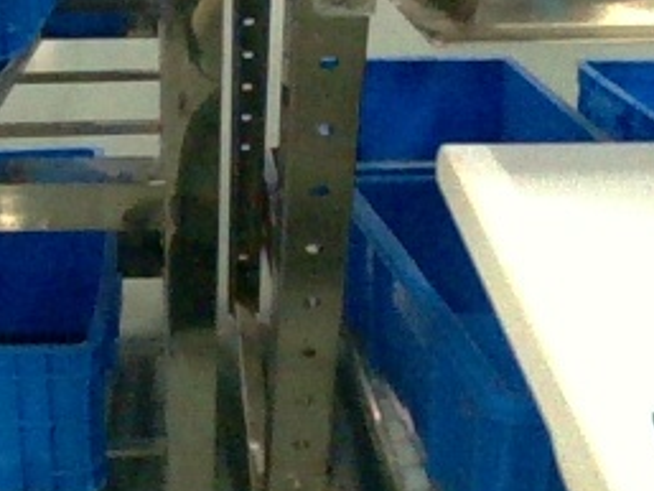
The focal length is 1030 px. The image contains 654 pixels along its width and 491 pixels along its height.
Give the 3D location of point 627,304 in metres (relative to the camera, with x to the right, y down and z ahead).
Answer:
(0.136, 0.026, 0.499)

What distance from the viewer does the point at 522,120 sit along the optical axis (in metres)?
1.525

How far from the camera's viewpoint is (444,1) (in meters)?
0.602

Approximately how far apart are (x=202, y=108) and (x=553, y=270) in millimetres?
261

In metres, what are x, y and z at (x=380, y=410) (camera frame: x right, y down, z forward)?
(0.050, 0.161, 1.042)

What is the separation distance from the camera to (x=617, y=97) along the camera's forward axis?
147.8 centimetres

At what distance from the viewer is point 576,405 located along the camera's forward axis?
0.436 meters

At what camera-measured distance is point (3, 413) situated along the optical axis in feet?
3.072

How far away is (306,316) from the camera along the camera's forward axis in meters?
0.814

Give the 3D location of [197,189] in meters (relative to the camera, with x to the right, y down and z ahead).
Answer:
(-0.088, -0.038, 0.699)

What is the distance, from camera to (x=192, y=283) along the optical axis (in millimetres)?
739

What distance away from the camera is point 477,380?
77.4cm

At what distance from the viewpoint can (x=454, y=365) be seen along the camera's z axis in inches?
32.15
